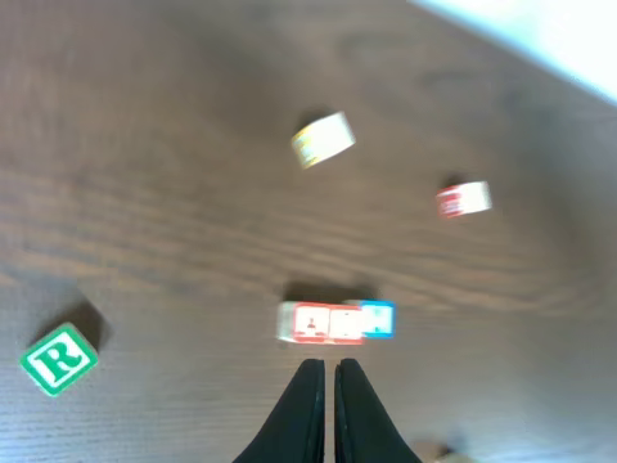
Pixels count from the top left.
distance from camera to the surface at [501, 342] ... 45.8 cm
distant one of the surface at [93, 160], the surface at [546, 255] ... the surface at [546, 255]
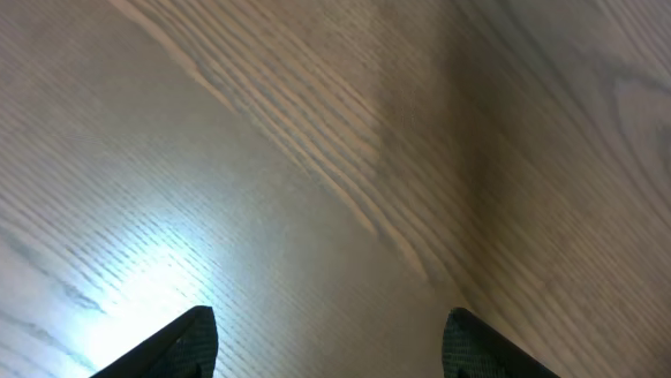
distance from camera to the surface at [387, 54] ... 31.9 cm
